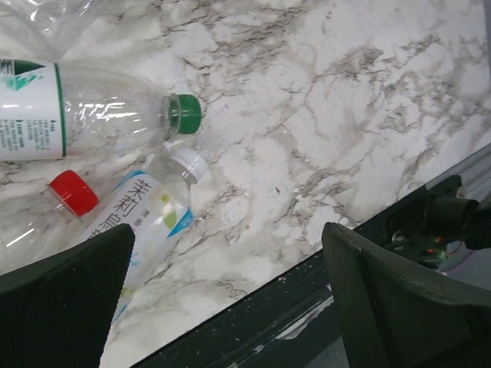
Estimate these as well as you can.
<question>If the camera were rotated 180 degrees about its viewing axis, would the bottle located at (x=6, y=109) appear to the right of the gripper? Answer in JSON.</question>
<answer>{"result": "yes"}</answer>
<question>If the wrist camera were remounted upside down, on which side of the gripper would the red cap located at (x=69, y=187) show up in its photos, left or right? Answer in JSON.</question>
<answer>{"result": "right"}</answer>
